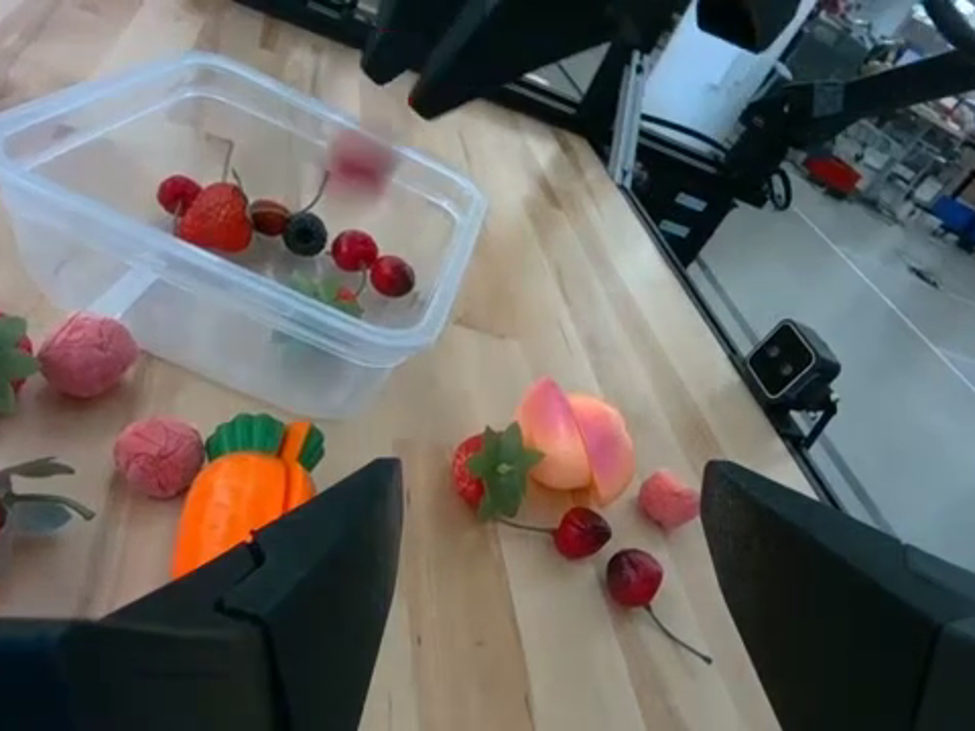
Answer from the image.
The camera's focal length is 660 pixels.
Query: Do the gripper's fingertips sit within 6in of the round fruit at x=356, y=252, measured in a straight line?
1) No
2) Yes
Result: 1) No
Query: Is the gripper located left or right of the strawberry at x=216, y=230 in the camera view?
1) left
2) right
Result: 2) right
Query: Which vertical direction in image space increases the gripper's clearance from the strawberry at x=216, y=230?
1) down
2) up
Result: 1) down
